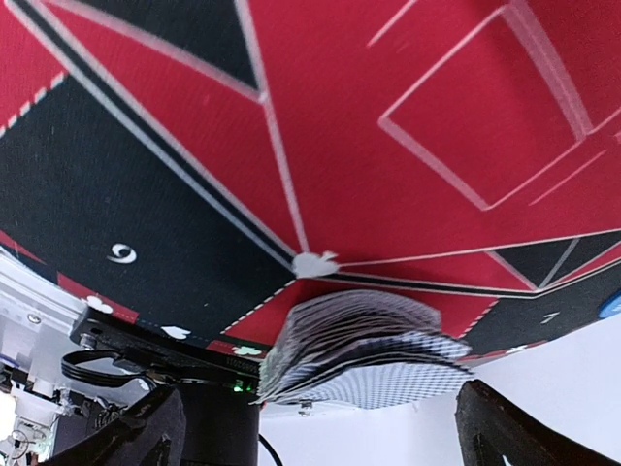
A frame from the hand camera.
Input: I need to know which is nearer the camera, the spot at (167, 333) or the spot at (428, 443).
Output: the spot at (167, 333)
Input: Determine the distance from the spot at (336, 181) to the spot at (299, 255).
Output: 0.032 m
Input: Compute the norm of the vector from the spot at (322, 339) to the spot at (428, 443).
Output: 0.281 m
Input: Depth of the spot at (336, 181) from the viewer?
Output: 0.078 m
Input: For the log: distance between the spot at (167, 333) and the spot at (539, 246)?
Output: 0.176 m
Input: Find the depth of the spot at (299, 255).
Output: 0.101 m
Input: Looking at this photo, what's the depth of the spot at (539, 246)?
Output: 0.100 m
